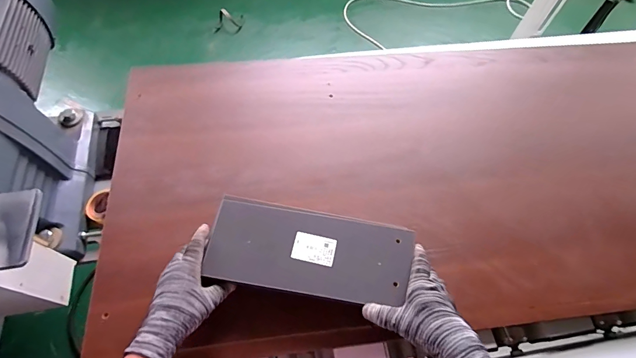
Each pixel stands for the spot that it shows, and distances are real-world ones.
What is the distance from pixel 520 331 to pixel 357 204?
1.047 ft

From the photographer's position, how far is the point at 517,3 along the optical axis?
2.348 metres

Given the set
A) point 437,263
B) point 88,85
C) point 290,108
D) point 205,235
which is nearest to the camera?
point 205,235

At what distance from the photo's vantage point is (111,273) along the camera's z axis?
528mm

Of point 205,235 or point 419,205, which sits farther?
point 419,205

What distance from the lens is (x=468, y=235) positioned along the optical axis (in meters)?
0.585

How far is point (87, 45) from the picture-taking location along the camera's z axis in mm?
1844

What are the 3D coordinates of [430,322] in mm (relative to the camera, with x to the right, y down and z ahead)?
(131, 167, 412)

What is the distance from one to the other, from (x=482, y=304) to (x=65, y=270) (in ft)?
2.738

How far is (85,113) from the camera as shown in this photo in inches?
39.35

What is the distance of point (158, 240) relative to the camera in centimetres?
55.7

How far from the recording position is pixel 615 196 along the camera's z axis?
641mm

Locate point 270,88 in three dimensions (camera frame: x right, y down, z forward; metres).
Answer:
(-0.098, -0.186, 0.727)

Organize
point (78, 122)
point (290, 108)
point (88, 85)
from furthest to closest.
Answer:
point (88, 85) → point (78, 122) → point (290, 108)

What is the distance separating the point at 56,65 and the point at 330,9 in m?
1.544

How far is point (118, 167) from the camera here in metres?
0.603

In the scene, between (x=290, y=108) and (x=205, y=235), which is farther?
(x=290, y=108)

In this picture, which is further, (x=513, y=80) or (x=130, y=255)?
(x=513, y=80)

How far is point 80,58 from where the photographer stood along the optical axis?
1820mm

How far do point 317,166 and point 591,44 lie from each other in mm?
794

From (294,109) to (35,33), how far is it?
2.403 feet

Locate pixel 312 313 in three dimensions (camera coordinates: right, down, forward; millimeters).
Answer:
(-8, 200, 524)

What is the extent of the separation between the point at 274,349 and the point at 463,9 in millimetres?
2620
